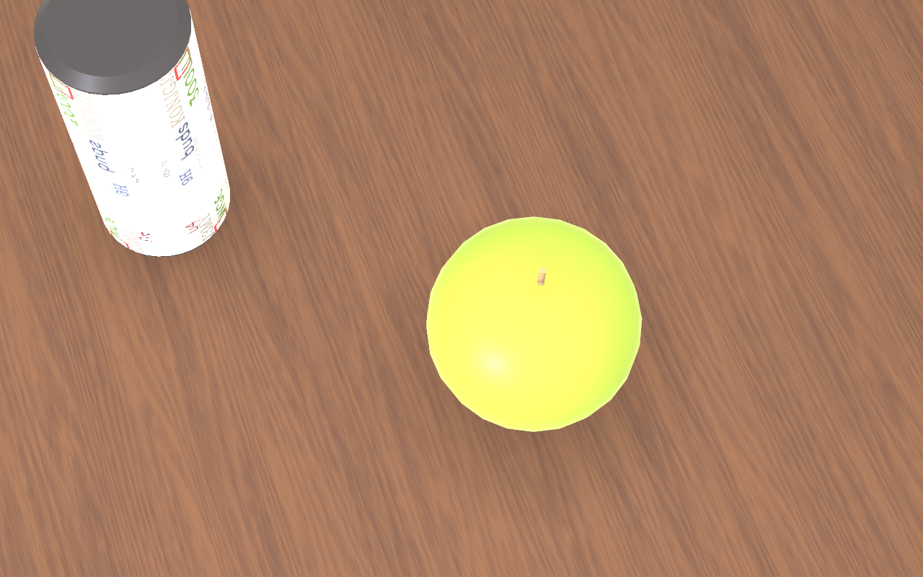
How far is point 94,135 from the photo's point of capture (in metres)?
0.561

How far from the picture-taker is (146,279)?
2.122ft

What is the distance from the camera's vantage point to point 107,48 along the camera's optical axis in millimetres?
535

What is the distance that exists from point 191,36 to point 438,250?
15.5cm

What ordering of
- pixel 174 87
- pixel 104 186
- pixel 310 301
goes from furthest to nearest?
1. pixel 310 301
2. pixel 104 186
3. pixel 174 87

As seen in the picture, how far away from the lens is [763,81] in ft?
2.274

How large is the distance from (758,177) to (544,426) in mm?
160

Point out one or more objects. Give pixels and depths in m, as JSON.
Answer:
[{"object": "can", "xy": [138, 117], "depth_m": 0.549}]

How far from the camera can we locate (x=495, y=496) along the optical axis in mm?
613

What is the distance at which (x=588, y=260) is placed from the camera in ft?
1.897

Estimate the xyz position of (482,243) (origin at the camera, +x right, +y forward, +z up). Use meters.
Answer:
(0.008, 0.585, 0.016)

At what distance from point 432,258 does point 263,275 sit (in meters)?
0.069

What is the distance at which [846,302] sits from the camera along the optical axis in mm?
651

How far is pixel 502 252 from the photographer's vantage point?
0.577m

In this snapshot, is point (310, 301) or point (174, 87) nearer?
point (174, 87)

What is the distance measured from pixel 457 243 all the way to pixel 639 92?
107mm

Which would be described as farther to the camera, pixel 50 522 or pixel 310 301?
pixel 310 301

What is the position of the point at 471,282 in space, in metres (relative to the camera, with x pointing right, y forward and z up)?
(0.003, 0.576, 0.002)
